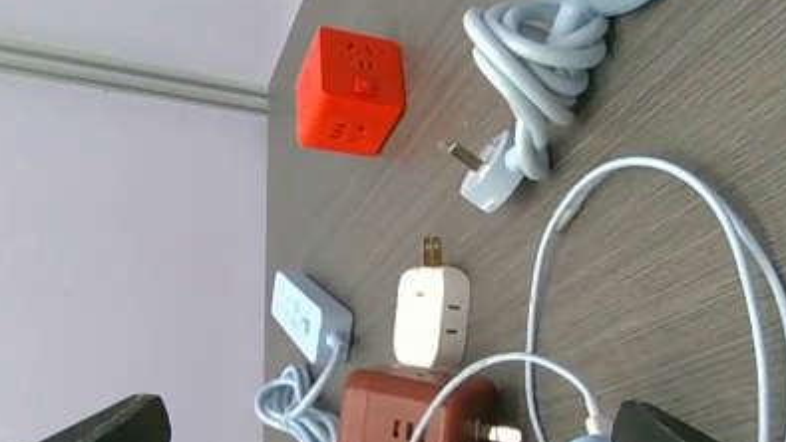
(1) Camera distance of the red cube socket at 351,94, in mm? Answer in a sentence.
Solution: The estimated depth of the red cube socket at 351,94 from the camera is 508 mm.
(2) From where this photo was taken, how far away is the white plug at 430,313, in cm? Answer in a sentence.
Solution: In this image, the depth of the white plug at 430,313 is roughly 41.9 cm.
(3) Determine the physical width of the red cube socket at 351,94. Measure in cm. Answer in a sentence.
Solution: In reality, the red cube socket at 351,94 is 7.8 cm wide.
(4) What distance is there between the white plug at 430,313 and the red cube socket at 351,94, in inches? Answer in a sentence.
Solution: The segment joining the white plug at 430,313 and the red cube socket at 351,94 has a length of 7.0 in.
